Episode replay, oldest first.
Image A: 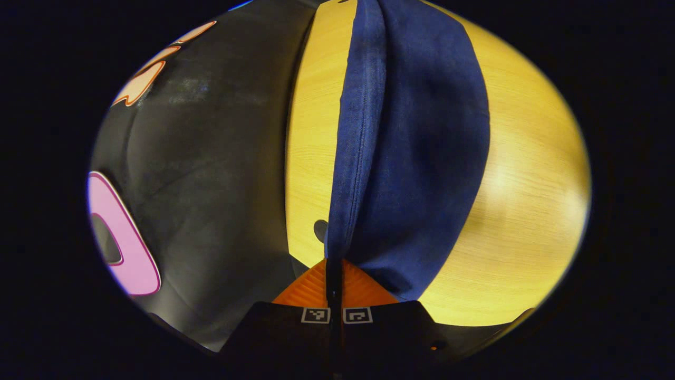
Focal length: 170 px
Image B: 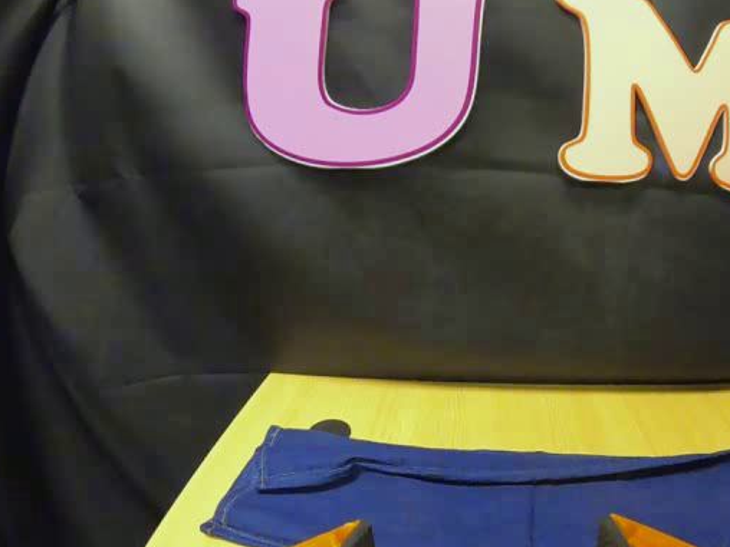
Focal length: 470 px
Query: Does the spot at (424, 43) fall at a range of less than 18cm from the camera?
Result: no
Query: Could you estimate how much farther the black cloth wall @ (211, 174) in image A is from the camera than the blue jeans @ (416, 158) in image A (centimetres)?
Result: 8.5
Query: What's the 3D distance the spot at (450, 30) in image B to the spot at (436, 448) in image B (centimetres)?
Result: 50.7
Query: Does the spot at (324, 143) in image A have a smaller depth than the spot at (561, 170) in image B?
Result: yes
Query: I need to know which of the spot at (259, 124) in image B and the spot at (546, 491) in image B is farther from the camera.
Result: spot at (259, 124) in image B
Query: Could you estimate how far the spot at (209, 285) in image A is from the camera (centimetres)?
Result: 25.1
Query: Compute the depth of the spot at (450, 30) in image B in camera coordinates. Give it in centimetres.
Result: 42.0
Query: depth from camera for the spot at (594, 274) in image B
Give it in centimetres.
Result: 49.2
